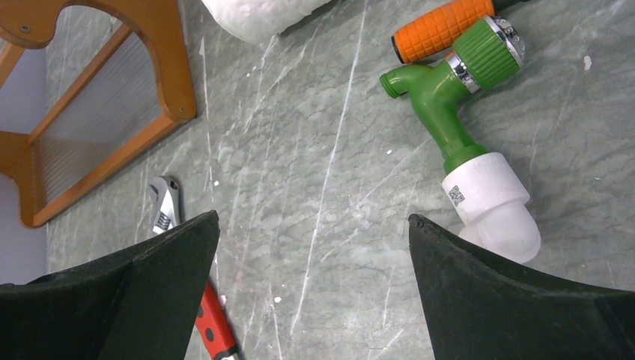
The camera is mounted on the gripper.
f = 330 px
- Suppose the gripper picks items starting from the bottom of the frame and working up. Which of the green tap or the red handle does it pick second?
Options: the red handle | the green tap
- the green tap
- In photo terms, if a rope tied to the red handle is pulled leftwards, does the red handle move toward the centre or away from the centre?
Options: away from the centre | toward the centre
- away from the centre
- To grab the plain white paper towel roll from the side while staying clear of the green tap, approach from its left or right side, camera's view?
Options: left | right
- left
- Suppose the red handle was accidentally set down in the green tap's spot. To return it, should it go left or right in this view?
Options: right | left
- left
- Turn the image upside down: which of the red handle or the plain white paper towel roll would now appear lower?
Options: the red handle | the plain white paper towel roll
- the plain white paper towel roll
